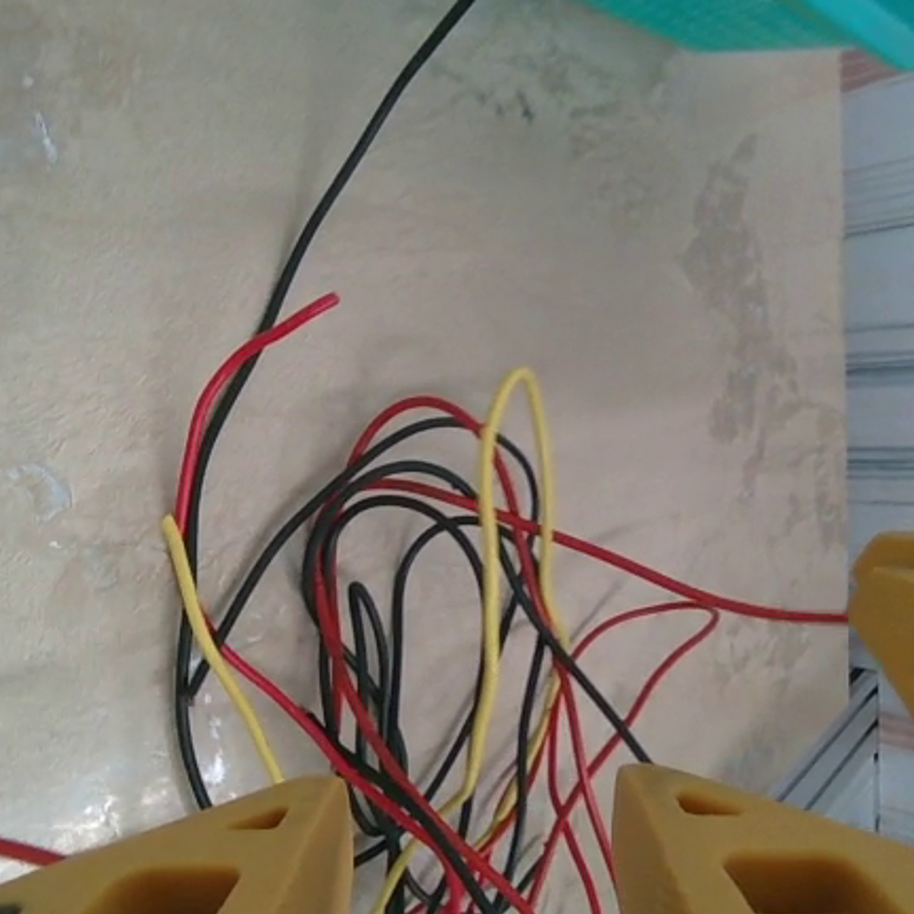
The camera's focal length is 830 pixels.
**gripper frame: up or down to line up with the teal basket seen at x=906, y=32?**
up

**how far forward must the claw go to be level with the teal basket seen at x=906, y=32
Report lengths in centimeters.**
28.6

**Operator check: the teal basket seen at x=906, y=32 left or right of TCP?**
right

